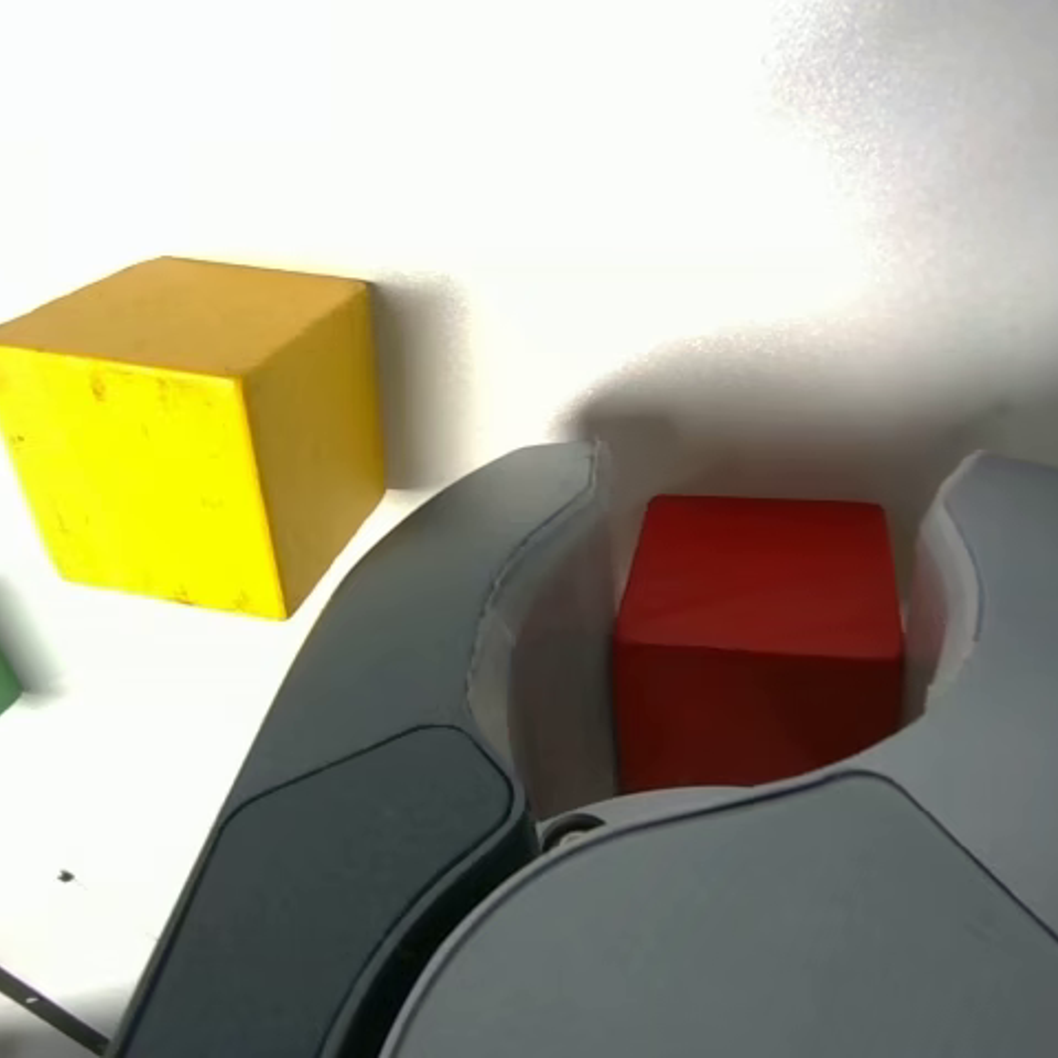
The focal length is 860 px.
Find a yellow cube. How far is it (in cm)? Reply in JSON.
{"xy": [184, 406], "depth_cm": 11.2}
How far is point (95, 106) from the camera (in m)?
0.134
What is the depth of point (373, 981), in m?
0.058
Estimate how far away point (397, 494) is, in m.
0.164
